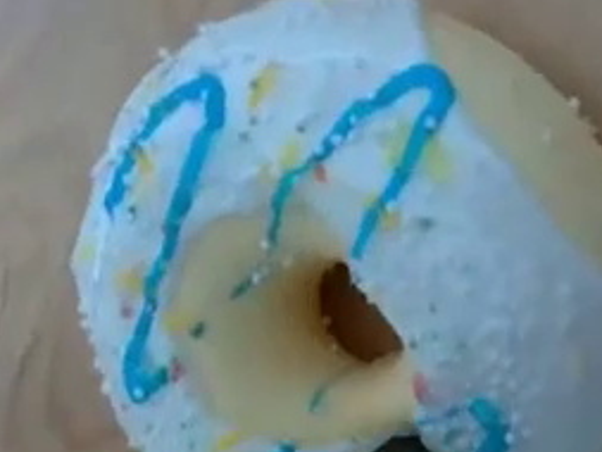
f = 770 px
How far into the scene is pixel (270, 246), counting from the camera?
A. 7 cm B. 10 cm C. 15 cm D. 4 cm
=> B.
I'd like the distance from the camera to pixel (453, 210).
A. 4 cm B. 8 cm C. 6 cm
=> B.
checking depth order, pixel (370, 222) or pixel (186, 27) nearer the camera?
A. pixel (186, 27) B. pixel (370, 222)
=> B.
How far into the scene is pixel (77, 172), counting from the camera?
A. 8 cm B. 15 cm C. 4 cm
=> B.
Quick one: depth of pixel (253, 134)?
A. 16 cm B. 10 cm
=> B.
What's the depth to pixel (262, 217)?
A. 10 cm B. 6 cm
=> A.
